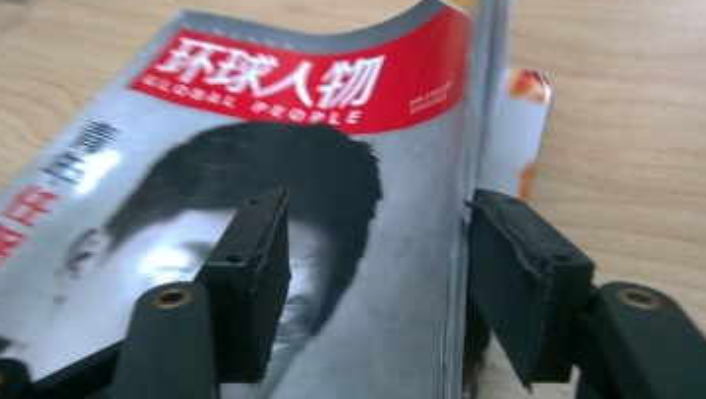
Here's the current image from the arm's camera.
- Let me know the depth of the spot at (x=156, y=242). (Unit: m) Format: JSON
- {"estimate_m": 0.158}
- distance from camera to the spot at (x=282, y=6), in m? Format: JSON
- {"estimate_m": 0.253}
- I need the actual distance from the spot at (x=156, y=242) to the spot at (x=290, y=136), not the on-screen one. (Unit: m) Format: JSON
- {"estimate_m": 0.069}
- Is the spot at (x=364, y=103) farther from the camera than the spot at (x=325, y=42), or is it the other way around? Format: JSON
- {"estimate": "spot at (x=325, y=42)"}
- Camera-wise, the spot at (x=535, y=303) or the spot at (x=290, y=136), which is closer? Format: JSON
- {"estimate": "spot at (x=535, y=303)"}
- Camera distance of the spot at (x=583, y=83), in m? Format: JSON
- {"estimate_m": 0.185}
- Checking: how far is the spot at (x=364, y=103) from the spot at (x=583, y=83), in m? Format: JSON
- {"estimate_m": 0.095}
- Compute the norm of the vector from the spot at (x=325, y=42) to the spot at (x=535, y=303). (Unit: m) Format: JSON
- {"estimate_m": 0.185}
